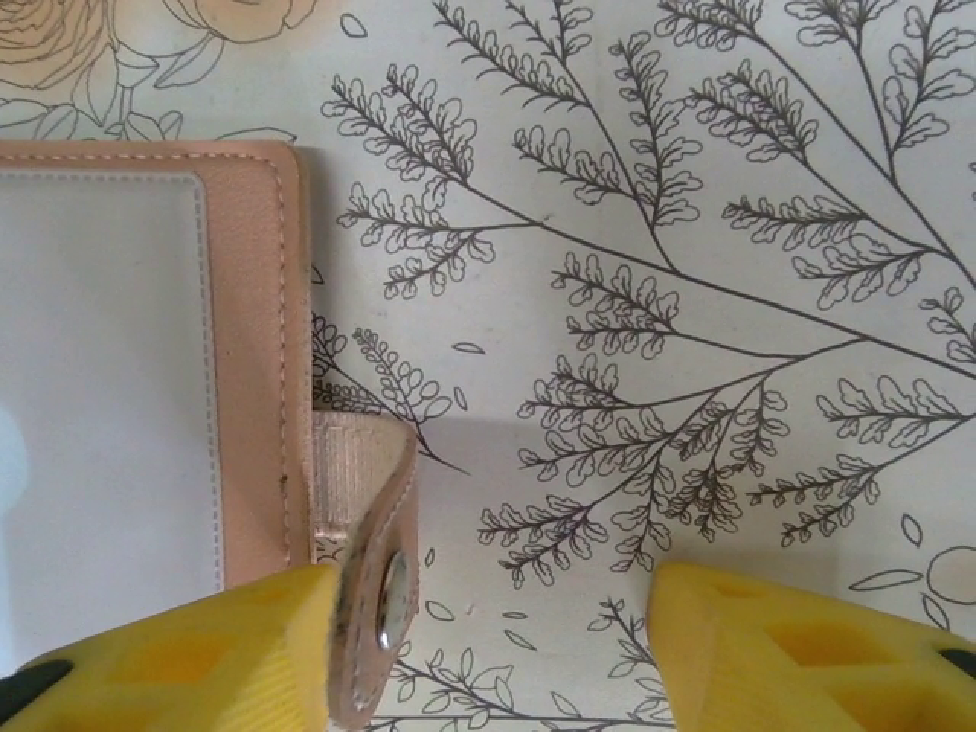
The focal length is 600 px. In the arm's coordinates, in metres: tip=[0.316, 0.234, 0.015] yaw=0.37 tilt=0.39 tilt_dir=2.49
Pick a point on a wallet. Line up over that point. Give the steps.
Wallet: at (174, 473)
Going straight down, the gripper lands at: (504, 582)
Gap right in the image ≈ -0.058 m
Gap up in the image ≈ 0.016 m
Image right, in the arm's axes = (cos(yaw), sin(yaw)) = (cos(0.37), sin(0.37)) = (0.932, 0.362)
Image up, in the arm's axes = (-sin(yaw), cos(yaw)) = (-0.362, 0.932)
Move = gap right * image right + gap up * image up = -0.058 * (0.932, 0.362) + 0.016 * (-0.362, 0.932) = (-0.060, -0.006) m
New position = tip + move = (0.316, 0.234) + (-0.060, -0.006) = (0.256, 0.228) m
Length of the move = sqrt((-0.060)^2 + (-0.006)^2) = 0.060 m
Lined up before the move (within 0.02 m)? 0.060 >= 0.02, so no
